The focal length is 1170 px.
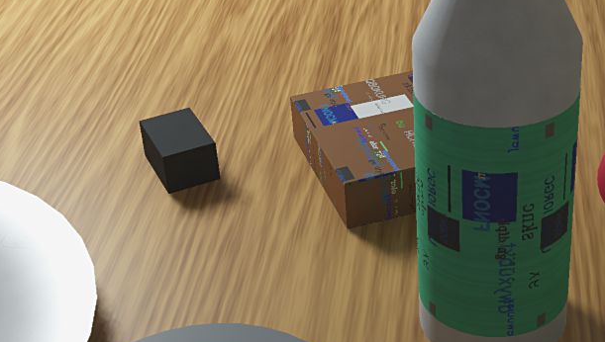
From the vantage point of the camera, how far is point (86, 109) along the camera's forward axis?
0.654m

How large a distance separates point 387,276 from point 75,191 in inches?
6.75

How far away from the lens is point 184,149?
22.37 inches

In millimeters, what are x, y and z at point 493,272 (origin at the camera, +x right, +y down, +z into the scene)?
(71, 37, 431)

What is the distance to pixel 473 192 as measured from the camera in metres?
0.414

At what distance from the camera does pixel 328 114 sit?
22.77 inches

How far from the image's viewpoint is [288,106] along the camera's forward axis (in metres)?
0.640

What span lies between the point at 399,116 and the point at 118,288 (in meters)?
0.160

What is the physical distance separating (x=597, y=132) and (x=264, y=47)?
0.210m

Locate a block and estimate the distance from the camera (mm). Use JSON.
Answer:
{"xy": [179, 150], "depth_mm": 568}

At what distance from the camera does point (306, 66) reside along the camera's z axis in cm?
67.6

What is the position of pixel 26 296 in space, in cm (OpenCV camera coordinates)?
(-11.7, 5.3, 49.8)

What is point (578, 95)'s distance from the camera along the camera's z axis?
411 mm

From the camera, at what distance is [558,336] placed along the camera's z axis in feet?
1.523
